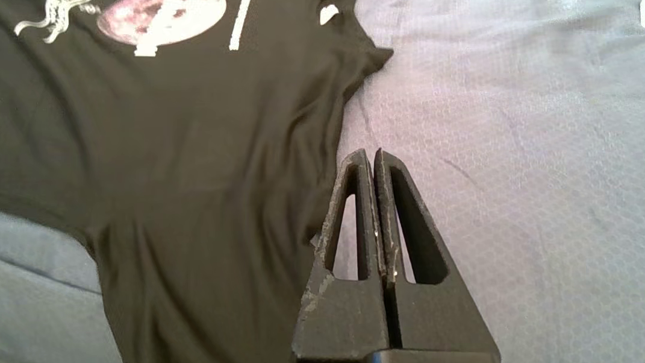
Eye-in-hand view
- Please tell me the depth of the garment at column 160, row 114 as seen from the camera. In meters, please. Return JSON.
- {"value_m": 0.314}
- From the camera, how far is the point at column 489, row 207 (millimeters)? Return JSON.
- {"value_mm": 273}
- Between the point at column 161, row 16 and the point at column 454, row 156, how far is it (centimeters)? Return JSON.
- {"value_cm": 30.2}
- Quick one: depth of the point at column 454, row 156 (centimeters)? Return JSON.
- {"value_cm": 29.5}
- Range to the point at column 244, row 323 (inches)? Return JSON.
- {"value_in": 9.3}
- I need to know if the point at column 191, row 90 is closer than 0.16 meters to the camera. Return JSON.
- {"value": false}
